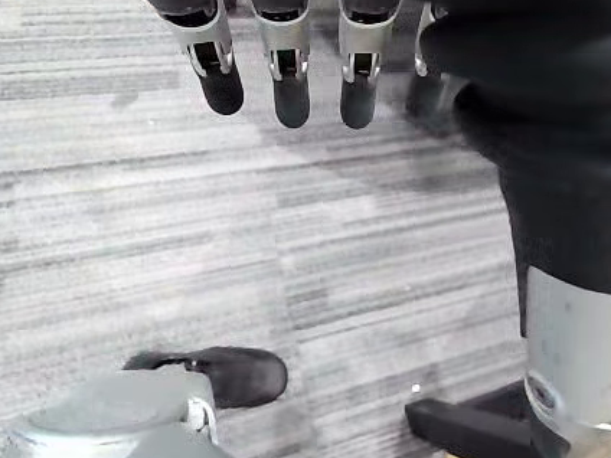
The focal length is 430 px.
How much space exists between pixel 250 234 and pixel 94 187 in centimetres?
22.1

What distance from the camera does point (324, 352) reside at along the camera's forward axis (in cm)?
63.0

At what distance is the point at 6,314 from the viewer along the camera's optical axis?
1.891 feet

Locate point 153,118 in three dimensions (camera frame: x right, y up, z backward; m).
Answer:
(-0.223, 0.163, -0.659)

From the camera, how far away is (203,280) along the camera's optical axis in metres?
0.617

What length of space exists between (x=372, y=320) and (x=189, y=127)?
0.397 m

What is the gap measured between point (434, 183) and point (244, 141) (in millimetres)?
316

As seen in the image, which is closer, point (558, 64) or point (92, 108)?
point (558, 64)

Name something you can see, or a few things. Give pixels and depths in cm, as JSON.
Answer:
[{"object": "floor", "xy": [36, 199], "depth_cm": 61.1}]

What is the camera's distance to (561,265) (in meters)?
0.065

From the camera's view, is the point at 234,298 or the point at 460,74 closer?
the point at 460,74

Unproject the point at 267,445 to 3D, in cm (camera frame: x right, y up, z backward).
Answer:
(-5.0, -29.1, -59.0)

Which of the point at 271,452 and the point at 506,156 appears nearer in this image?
the point at 506,156

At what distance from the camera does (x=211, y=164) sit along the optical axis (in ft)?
2.142

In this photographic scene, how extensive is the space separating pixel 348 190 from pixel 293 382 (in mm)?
295

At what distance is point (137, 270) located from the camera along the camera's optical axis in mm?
615

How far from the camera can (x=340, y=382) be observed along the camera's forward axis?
626 mm

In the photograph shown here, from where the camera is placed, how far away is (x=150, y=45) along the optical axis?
677 millimetres
